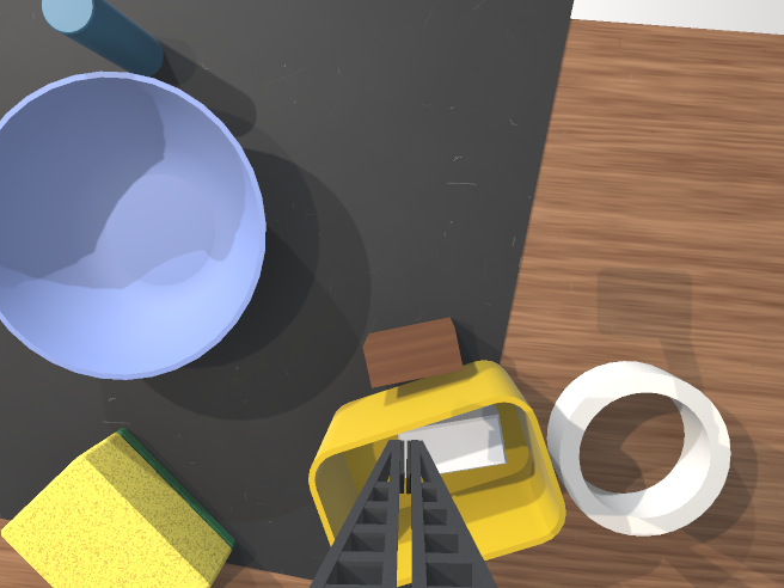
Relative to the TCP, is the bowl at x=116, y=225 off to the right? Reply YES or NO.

NO

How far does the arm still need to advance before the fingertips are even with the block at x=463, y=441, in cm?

around 8.5 centimetres

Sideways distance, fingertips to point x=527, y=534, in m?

0.063 metres to the right

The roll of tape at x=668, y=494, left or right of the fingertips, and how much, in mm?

162 millimetres to the right

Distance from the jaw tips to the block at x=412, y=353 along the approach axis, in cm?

around 9.0 centimetres

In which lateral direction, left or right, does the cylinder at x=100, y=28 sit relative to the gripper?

left

